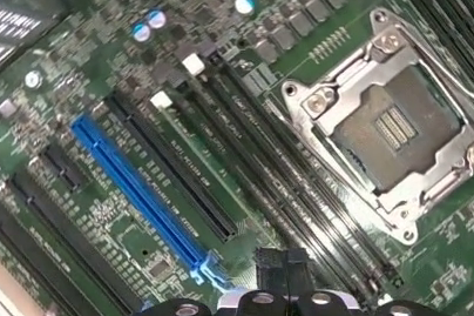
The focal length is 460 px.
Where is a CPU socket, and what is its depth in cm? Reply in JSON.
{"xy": [395, 126], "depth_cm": 22.8}
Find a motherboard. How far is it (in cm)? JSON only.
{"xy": [317, 71], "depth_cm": 22.8}
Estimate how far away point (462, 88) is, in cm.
22.3
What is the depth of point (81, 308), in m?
0.228
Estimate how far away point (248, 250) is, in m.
0.232
